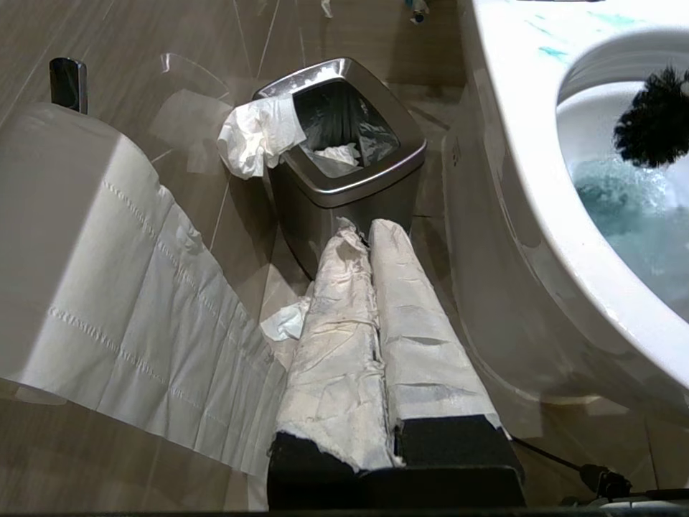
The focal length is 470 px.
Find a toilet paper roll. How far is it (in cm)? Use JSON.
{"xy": [41, 250], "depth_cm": 16.6}
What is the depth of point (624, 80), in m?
0.534
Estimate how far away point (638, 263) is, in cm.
56.3
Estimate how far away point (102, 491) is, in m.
0.370
